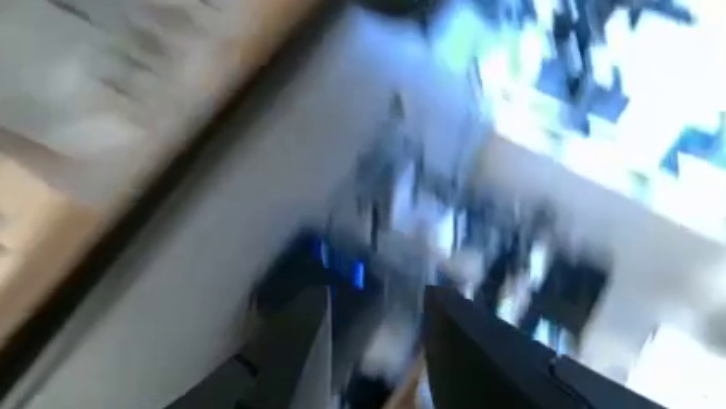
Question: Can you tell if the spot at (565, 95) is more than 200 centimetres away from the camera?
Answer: yes

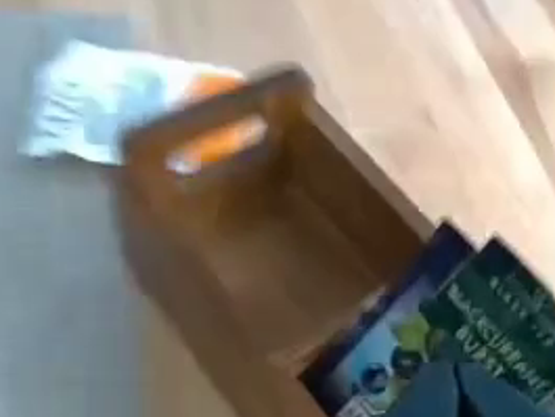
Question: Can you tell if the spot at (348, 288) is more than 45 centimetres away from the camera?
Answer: no

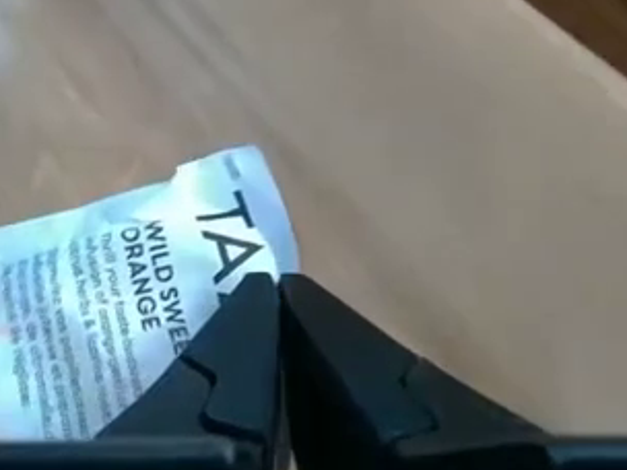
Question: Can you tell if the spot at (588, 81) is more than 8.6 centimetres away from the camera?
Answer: yes

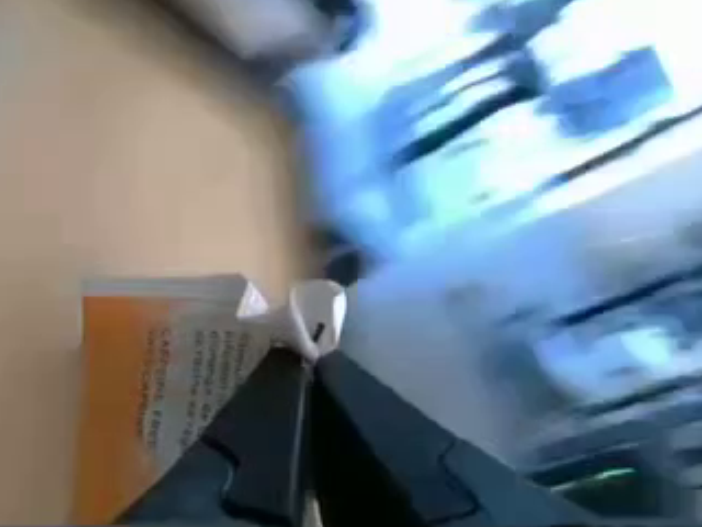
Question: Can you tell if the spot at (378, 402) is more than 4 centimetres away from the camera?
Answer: yes

